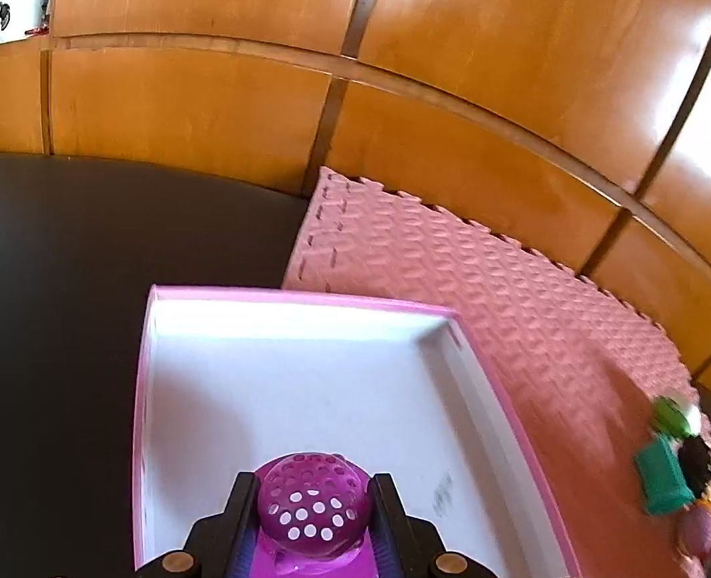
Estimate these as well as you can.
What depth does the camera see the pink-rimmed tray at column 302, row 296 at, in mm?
About 225 millimetres from the camera.
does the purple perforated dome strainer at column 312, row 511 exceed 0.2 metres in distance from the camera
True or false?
false
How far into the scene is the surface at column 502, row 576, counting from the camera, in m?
The surface at column 502, row 576 sits about 0.160 metres away.
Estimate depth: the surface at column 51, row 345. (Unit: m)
About 0.214 metres.
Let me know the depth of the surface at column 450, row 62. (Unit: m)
Close to 0.383 metres.
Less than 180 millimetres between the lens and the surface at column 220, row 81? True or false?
false
